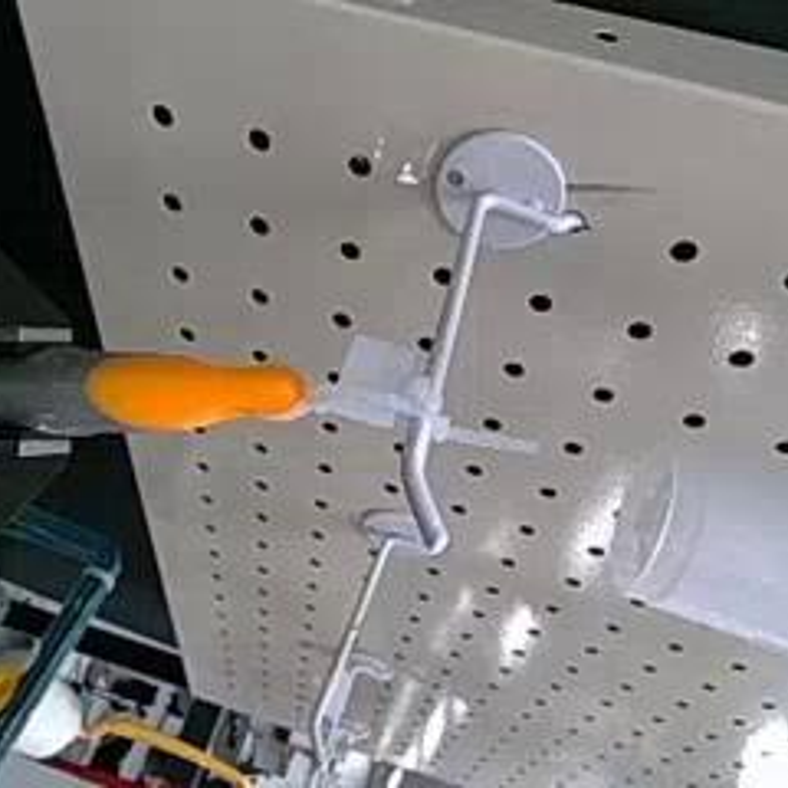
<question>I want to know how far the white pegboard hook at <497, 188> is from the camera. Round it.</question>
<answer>7 in</answer>
